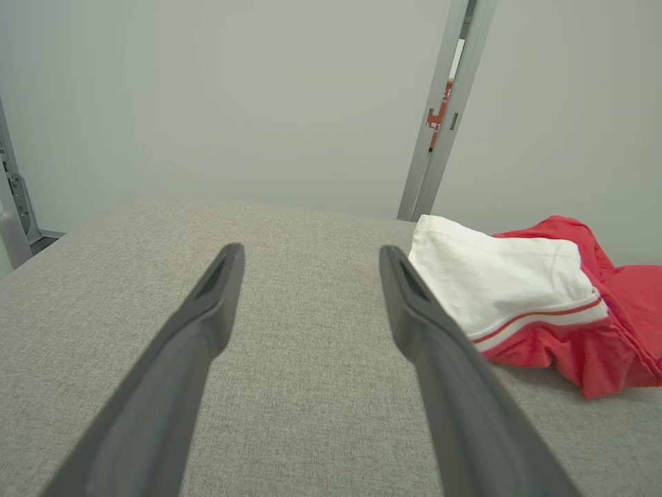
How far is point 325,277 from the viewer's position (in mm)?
343

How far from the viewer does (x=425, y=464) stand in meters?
0.21

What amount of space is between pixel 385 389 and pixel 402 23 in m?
0.67

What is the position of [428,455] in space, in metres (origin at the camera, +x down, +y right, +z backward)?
(0.128, 0.060, -0.214)

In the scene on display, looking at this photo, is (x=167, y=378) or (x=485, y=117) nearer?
(x=167, y=378)

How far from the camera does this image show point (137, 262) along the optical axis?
12.93 inches

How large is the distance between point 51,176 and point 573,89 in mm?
1208

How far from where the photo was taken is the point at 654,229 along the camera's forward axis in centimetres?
86.5

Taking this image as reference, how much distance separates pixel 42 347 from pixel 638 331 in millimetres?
444

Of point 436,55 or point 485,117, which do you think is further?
point 485,117

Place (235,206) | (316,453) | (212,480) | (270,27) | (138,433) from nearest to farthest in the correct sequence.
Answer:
(138,433) < (212,480) < (316,453) < (235,206) < (270,27)

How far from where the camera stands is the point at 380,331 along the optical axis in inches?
11.46

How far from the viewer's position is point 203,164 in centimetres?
76.4

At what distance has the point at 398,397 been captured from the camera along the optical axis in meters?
0.24

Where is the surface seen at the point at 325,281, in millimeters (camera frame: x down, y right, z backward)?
(33, -6, -337)

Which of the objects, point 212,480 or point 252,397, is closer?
point 212,480

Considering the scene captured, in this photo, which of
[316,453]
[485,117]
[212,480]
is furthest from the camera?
[485,117]

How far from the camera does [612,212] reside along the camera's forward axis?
0.84 metres

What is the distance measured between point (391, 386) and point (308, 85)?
62.3 cm

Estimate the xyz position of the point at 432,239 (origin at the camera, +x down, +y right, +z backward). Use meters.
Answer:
(-0.008, 0.089, -0.306)

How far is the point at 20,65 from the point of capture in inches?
25.12

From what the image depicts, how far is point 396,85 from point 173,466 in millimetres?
752

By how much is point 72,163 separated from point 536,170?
3.594 feet
